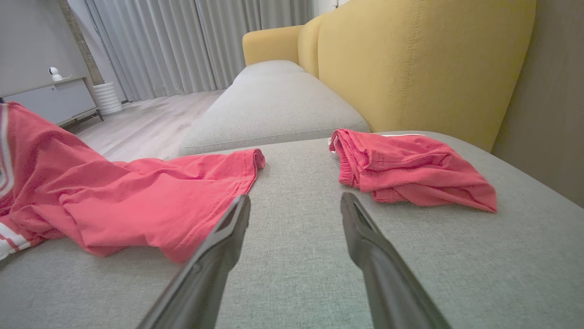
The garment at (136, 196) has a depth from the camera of 26 centimetres.
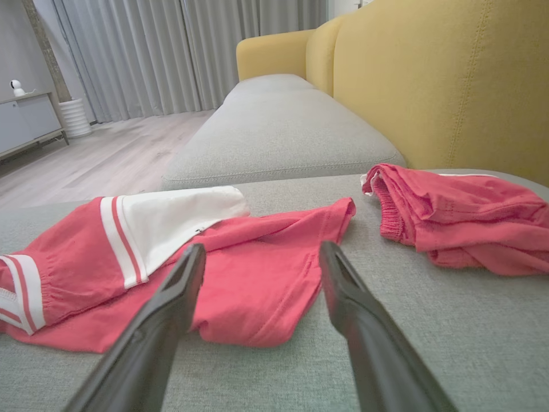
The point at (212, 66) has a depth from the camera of 344 centimetres.
